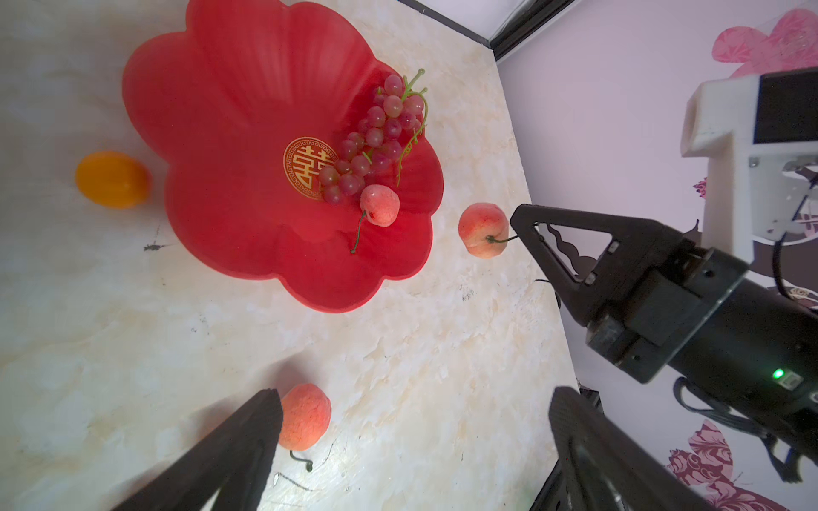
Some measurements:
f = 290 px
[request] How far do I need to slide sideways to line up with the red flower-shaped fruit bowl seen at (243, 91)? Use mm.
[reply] left 137
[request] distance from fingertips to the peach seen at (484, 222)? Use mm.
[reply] 155
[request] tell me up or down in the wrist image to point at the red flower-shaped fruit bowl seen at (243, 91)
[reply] up
